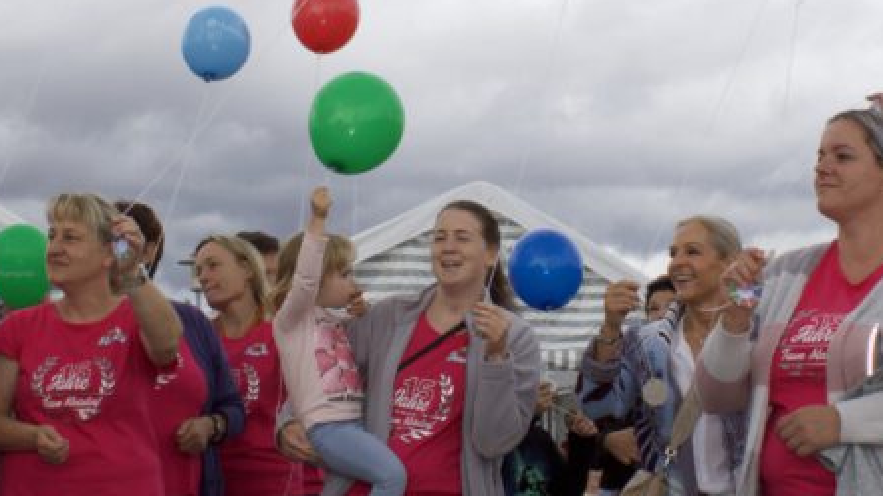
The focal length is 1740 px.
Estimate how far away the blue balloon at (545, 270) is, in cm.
656.6
